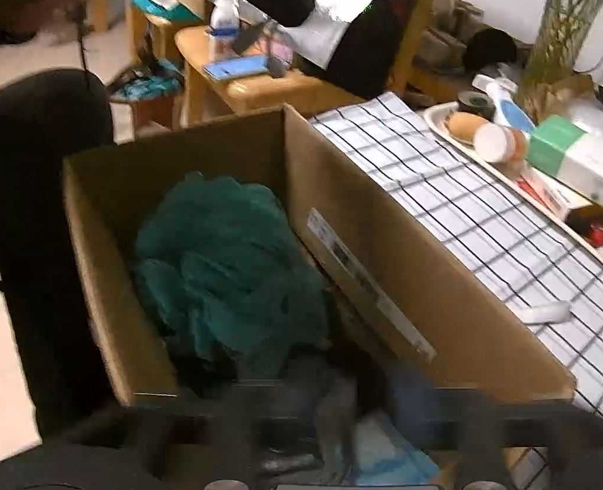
the spot at pixel [253, 92]–the spot at pixel [243, 57] distance (cm) = 12.8
distance the spot at pixel [379, 359] to the spot at pixel [591, 272] (cm) = 34.0
the spot at pixel [503, 107] observed depth (cm) = 63.2
